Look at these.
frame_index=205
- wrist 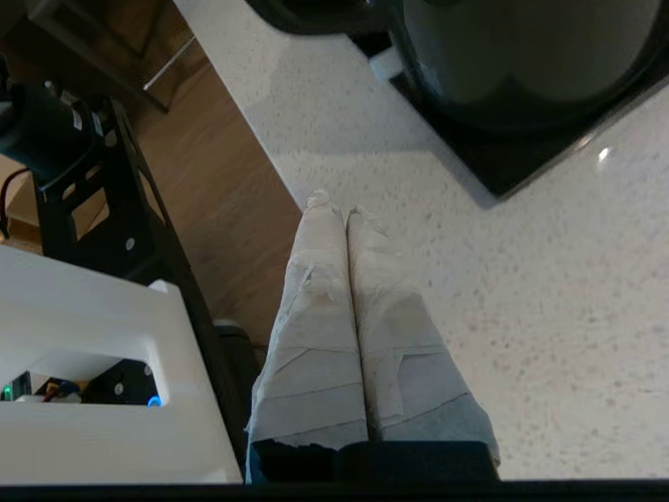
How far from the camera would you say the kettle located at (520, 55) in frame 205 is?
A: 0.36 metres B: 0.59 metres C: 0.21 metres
C
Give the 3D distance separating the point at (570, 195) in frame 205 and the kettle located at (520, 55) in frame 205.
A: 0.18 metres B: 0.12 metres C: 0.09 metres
C
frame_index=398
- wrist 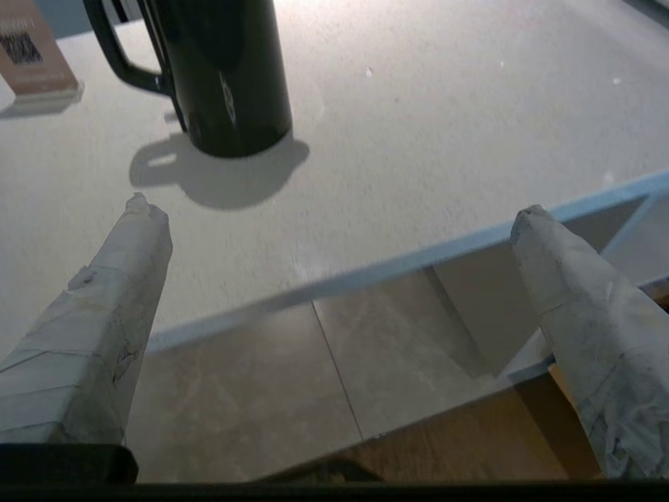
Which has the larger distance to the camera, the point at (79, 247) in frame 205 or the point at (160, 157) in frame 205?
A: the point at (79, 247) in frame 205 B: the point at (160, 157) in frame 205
B
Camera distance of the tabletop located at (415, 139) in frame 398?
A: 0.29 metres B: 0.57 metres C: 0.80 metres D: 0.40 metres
B
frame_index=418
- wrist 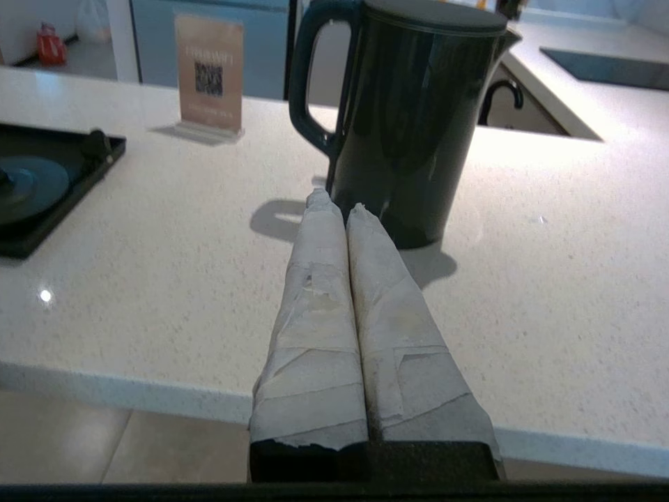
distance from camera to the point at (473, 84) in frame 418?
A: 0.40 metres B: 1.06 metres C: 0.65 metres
A
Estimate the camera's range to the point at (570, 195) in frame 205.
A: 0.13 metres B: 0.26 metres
B
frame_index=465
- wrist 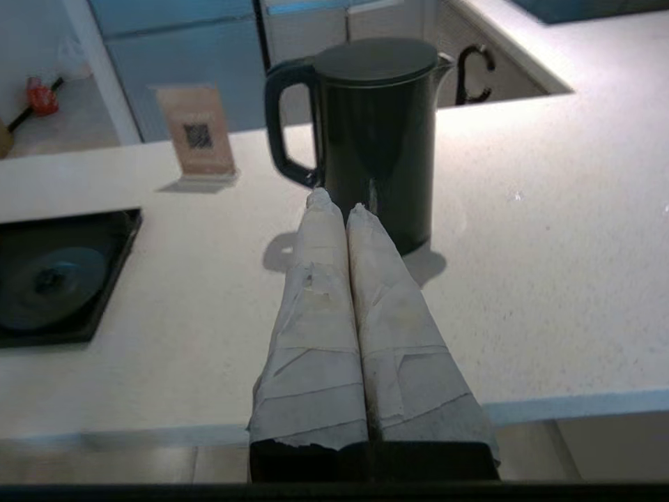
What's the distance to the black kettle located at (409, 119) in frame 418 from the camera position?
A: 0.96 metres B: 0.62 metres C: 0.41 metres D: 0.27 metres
C
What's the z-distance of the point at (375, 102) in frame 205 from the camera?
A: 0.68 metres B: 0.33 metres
B
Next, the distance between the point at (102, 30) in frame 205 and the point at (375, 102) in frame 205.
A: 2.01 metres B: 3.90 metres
A
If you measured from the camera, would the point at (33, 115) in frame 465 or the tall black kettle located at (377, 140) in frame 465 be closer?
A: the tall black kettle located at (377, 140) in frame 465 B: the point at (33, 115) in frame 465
A
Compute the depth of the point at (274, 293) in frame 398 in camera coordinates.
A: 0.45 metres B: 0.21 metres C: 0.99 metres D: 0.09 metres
A
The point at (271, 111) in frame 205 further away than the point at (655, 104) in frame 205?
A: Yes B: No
A
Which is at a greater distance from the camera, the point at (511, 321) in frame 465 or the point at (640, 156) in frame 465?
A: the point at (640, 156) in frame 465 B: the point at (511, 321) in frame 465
A
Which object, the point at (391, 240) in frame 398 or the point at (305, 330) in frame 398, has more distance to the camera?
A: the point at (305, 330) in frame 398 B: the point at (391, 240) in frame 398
A
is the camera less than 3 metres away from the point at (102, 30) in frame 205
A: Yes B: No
A
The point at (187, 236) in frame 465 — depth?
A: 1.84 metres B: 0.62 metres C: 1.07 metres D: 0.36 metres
B
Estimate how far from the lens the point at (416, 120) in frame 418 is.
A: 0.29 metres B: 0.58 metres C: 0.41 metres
C
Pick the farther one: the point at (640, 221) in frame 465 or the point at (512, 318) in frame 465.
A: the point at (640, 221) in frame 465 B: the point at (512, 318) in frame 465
A
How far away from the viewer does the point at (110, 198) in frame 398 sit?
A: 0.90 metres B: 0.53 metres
B
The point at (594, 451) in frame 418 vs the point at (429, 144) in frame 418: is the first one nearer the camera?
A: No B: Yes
B
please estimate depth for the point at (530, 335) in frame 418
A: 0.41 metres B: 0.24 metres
A
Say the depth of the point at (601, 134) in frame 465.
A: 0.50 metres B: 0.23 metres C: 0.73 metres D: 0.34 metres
C
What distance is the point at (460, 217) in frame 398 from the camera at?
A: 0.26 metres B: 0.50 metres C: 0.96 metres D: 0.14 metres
B
